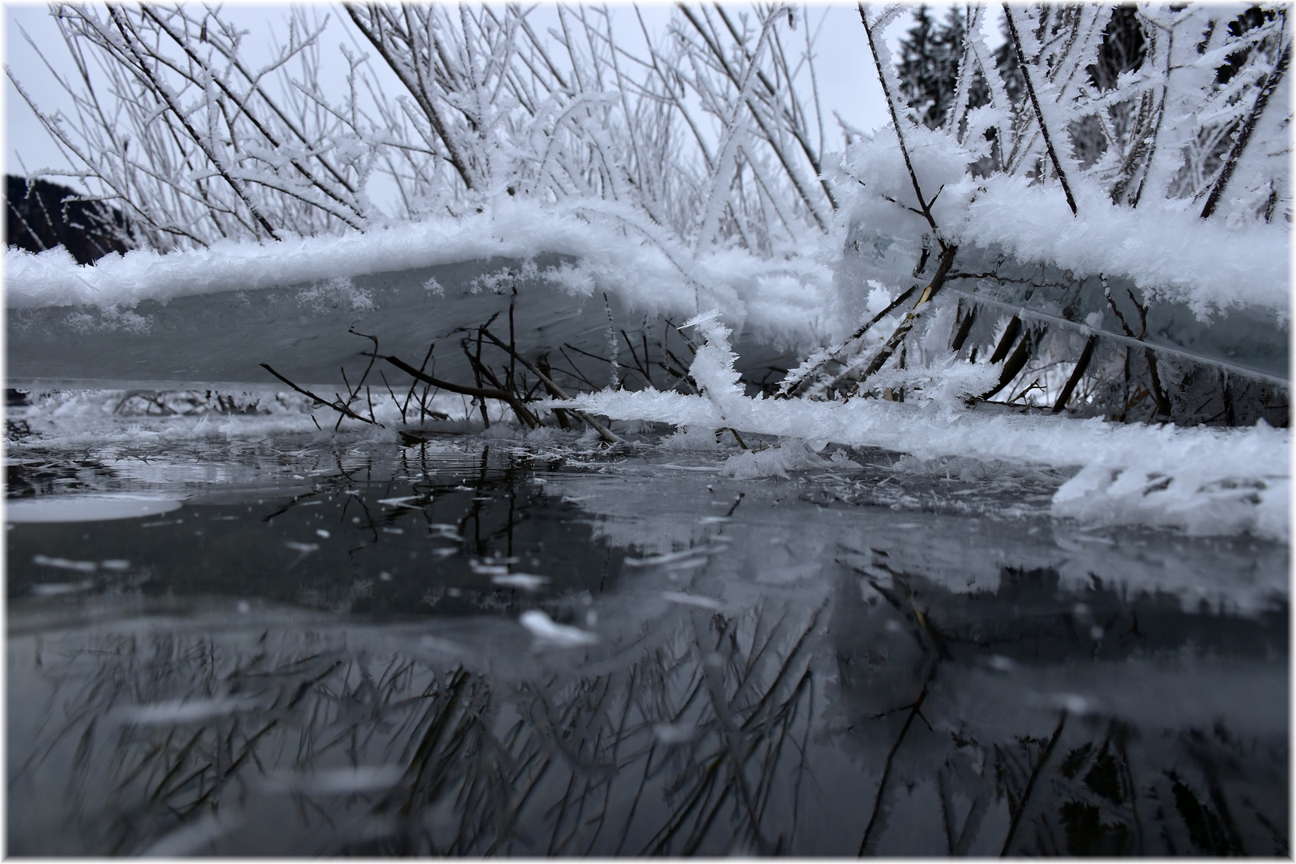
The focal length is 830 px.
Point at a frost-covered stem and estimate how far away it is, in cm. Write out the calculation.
Pixel: (186, 121)
Edge pixels: (108, 10), (274, 238)
Size in pixels = sqrt((274 - 108)^2 + (238 - 10)^2) = 282 px
Real size: about 45.0 cm
Depth = focal length * real size / size in pixels = 830 * 45.0 / 282 = 132.4 cm
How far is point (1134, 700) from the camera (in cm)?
38.7
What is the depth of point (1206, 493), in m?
0.529
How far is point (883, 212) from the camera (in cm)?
86.0
